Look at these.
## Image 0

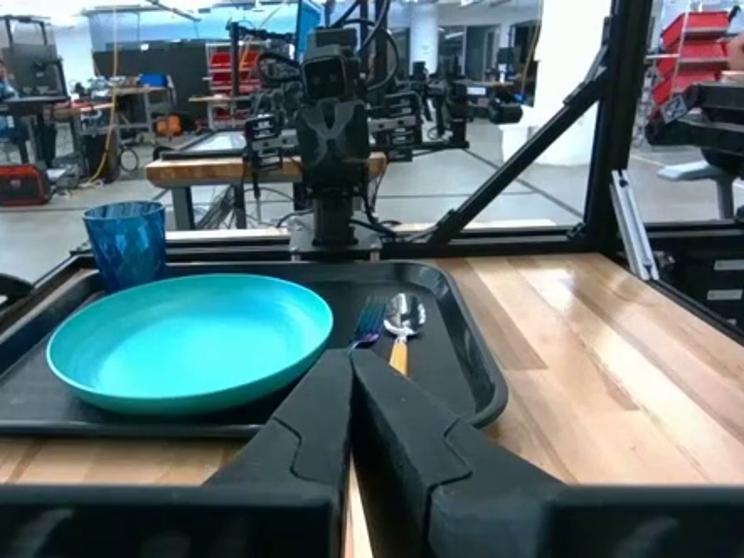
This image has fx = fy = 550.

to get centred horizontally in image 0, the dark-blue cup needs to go right.
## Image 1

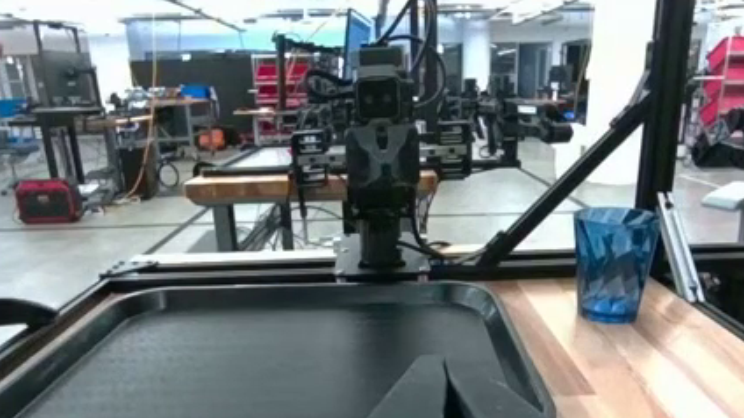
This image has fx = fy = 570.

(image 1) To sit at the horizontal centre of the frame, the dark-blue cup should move left.
